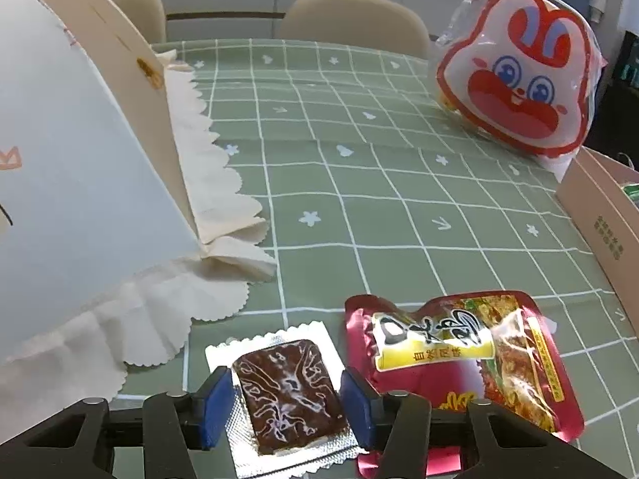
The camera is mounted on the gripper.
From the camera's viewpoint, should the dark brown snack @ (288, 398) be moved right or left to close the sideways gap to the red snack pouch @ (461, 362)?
right

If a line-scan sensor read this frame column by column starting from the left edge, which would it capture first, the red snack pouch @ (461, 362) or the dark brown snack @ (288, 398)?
the dark brown snack

